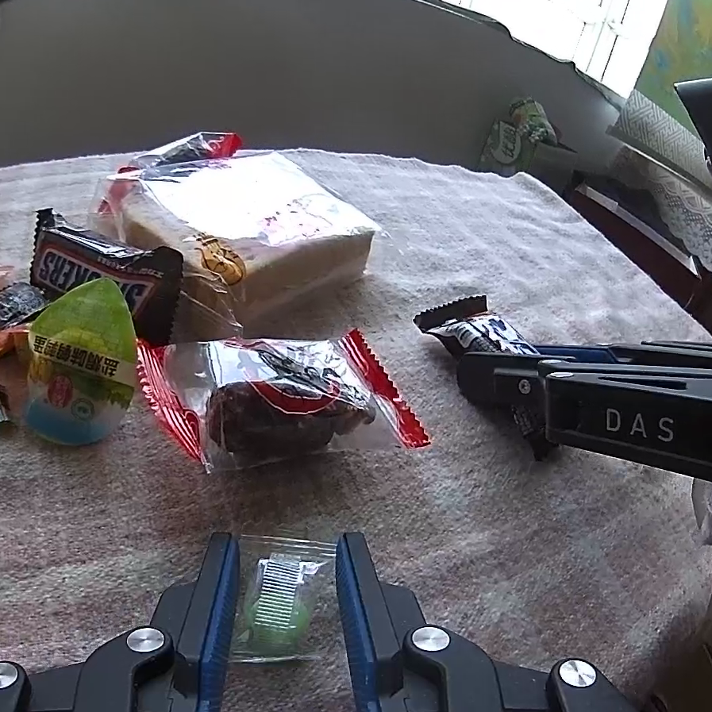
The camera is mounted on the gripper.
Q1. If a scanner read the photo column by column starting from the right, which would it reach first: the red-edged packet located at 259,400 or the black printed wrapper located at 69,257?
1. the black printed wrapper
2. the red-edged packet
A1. 2

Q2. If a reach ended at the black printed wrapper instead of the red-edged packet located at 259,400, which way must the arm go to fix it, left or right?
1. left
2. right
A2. 2

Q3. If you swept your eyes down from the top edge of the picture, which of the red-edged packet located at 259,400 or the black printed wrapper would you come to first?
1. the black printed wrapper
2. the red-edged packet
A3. 1

